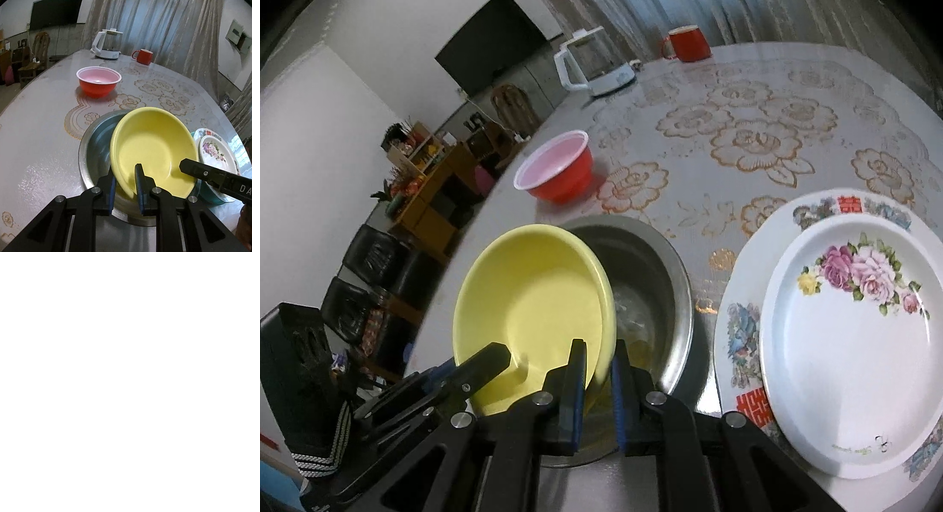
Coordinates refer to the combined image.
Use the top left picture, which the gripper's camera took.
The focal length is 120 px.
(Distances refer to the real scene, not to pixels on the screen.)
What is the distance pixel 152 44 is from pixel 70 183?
1.950m

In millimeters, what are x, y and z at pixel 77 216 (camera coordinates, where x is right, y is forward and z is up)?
(-27, 48, -49)

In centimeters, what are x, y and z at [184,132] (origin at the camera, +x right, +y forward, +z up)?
(8.1, 15.0, -0.8)

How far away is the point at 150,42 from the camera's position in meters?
1.454

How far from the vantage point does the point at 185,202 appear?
0.061 meters

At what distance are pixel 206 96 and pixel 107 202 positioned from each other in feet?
2.786

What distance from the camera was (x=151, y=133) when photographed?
165mm

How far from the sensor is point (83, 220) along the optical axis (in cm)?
4.5

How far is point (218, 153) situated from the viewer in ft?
0.812

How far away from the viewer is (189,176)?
0.422ft

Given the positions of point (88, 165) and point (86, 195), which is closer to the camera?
point (86, 195)

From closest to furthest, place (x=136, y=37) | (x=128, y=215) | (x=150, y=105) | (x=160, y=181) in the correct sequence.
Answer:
1. (x=128, y=215)
2. (x=160, y=181)
3. (x=150, y=105)
4. (x=136, y=37)

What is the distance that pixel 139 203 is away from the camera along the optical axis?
69 millimetres

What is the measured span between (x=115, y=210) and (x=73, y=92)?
292mm

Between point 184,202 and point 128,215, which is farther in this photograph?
point 128,215

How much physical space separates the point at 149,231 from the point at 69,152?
0.579 feet

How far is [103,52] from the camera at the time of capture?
526 mm
